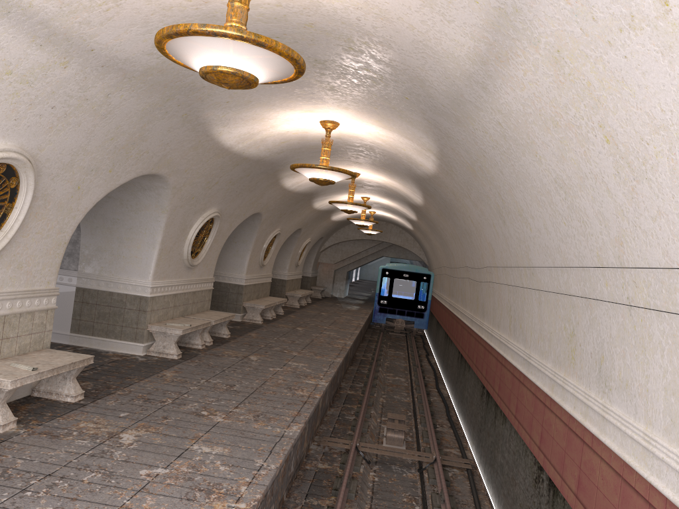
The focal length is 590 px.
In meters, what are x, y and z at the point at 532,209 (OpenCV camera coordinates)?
(1.78, -0.42, 5.41)

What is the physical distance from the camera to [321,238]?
2668cm

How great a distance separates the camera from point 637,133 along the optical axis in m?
2.88

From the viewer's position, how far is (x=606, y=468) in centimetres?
403

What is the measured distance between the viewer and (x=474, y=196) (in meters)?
7.83

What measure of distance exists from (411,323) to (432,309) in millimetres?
1144

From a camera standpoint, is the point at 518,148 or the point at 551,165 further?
the point at 518,148

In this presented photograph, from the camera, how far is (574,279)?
4.79 meters

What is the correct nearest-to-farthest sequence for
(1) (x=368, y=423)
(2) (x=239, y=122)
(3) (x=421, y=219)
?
(2) (x=239, y=122)
(1) (x=368, y=423)
(3) (x=421, y=219)

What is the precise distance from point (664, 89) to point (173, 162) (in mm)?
6910

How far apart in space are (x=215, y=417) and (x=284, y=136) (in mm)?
4766

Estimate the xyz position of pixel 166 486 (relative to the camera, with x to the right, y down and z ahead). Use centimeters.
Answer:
(-140, 187, 476)

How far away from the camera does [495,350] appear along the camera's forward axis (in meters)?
8.73

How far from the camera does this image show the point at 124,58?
539 centimetres

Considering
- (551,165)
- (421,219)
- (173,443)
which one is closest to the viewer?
(551,165)

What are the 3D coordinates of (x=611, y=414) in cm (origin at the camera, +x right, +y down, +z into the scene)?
(184, 109, 399)

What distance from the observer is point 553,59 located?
3.24 meters

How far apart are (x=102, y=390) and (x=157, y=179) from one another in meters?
3.09

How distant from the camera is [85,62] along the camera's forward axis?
16.9ft

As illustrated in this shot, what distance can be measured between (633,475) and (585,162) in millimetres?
1946

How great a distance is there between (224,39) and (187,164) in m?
5.38

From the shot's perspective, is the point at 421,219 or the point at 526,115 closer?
the point at 526,115
